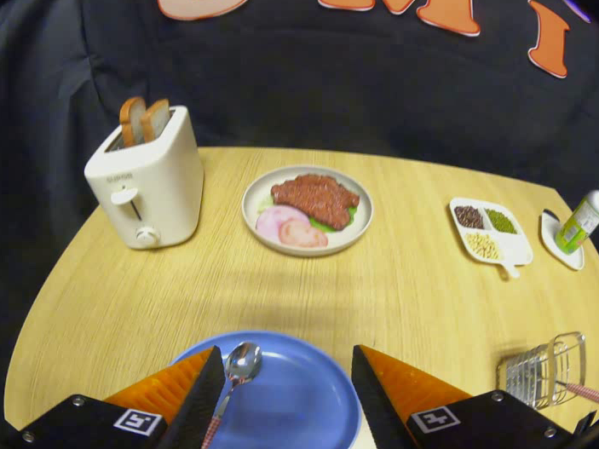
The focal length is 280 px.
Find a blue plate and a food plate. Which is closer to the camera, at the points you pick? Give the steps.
Blue plate: at (290, 420), depth ≈ 22.3 cm
Food plate: at (307, 211), depth ≈ 42.5 cm
Depths: 22.3 < 42.5
Answer: blue plate
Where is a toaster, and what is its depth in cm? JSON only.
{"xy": [148, 181], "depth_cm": 29.8}
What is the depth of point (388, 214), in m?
0.45
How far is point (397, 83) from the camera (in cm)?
49.9
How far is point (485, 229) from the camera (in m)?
0.40
